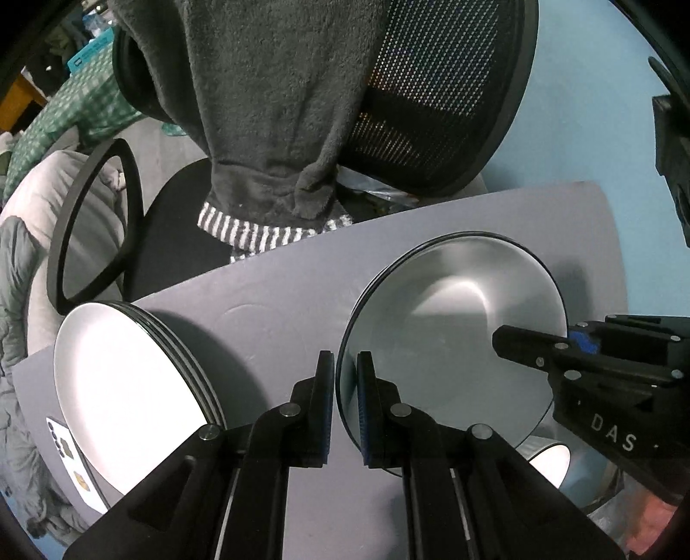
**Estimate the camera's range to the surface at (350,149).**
Approximately 27.4 centimeters.

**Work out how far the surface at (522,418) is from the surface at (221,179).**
Roughly 41.2 centimeters in a straight line.

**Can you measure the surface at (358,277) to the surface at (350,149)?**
Just about 18.6 centimeters.

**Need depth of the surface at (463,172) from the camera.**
Roughly 18.9 centimeters.

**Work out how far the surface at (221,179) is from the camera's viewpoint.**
It's roughly 32.7 centimeters from the lens.

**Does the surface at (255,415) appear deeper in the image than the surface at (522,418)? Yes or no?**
yes

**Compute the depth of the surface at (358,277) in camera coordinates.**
16.7 centimeters, roughly.

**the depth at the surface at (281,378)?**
Estimated at 16.1 centimeters.

